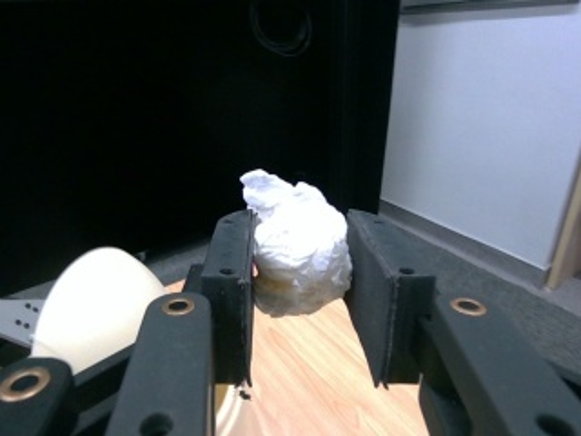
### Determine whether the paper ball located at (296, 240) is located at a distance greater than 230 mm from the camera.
no

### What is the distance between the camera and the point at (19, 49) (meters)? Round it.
0.99 m

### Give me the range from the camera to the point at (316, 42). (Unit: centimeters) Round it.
154 cm

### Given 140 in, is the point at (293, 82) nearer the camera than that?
yes

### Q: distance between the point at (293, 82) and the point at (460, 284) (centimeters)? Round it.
99 cm

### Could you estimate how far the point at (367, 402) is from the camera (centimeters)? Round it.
38 cm

